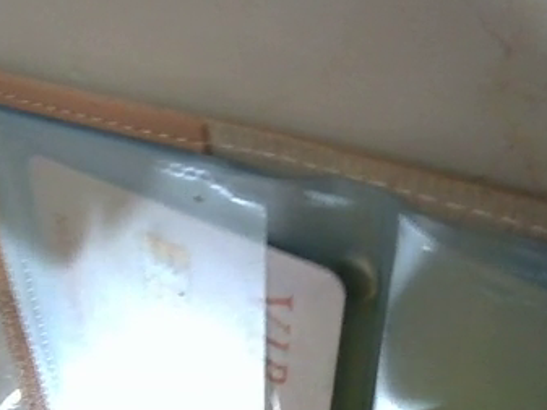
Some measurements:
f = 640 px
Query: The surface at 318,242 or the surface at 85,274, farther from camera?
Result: the surface at 85,274
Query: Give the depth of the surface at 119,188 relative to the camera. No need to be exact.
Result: approx. 9 cm
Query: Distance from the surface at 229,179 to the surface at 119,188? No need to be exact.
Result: approx. 2 cm
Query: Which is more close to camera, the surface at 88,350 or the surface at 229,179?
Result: the surface at 229,179
